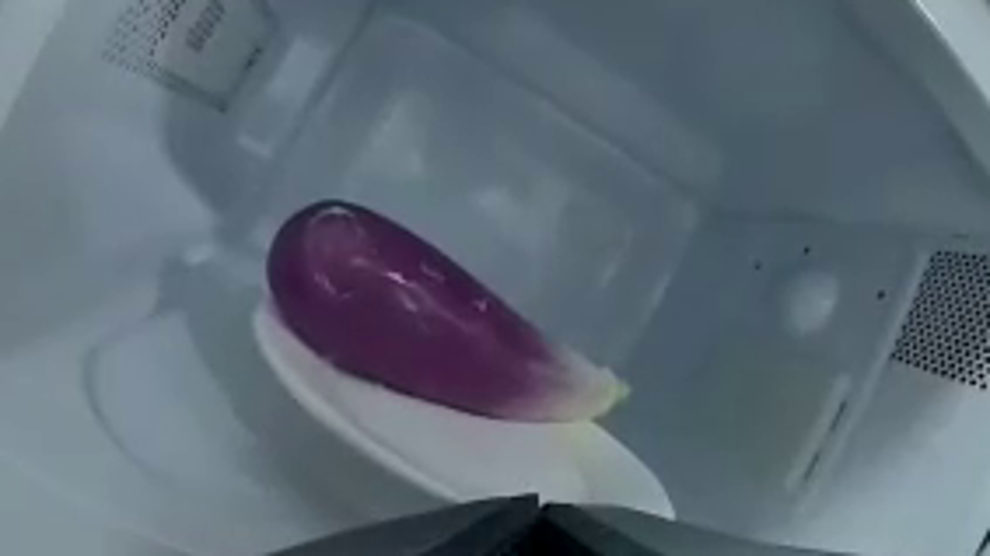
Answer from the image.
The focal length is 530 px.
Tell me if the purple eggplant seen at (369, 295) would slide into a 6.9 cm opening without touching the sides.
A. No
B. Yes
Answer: B. Yes
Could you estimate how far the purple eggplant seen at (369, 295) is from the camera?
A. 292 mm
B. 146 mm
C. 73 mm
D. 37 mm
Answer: B. 146 mm
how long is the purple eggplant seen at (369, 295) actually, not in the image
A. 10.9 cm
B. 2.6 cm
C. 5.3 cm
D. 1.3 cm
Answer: A. 10.9 cm
